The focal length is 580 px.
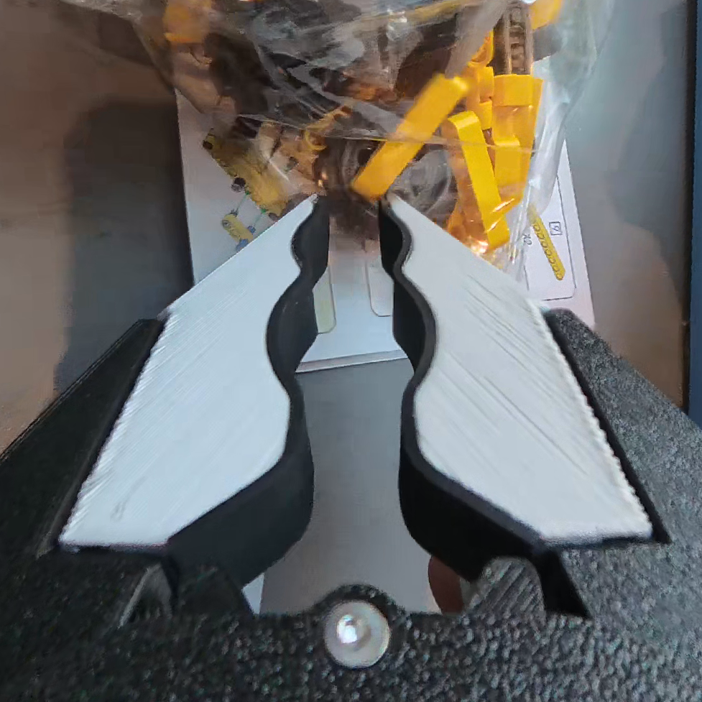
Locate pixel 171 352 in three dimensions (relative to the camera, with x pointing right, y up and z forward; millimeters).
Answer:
(-27, 1, 90)

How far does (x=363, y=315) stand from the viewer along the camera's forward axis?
166 mm

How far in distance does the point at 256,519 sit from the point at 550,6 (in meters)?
0.139

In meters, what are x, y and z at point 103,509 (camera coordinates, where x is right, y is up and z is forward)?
(-0.028, -0.017, 0.070)

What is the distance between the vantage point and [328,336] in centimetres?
16.3

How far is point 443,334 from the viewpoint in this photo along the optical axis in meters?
0.092

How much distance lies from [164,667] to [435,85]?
0.111m

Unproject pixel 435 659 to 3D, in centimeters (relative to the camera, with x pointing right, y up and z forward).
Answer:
(0.7, -2.6, 5.4)

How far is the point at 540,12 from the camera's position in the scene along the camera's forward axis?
13.4 cm

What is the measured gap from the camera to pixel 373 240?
166 millimetres

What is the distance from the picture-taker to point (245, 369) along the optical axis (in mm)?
87

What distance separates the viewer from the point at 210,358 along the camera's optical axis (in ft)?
0.291

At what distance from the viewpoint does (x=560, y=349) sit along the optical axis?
0.295ft

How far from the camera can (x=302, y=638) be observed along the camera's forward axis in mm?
56
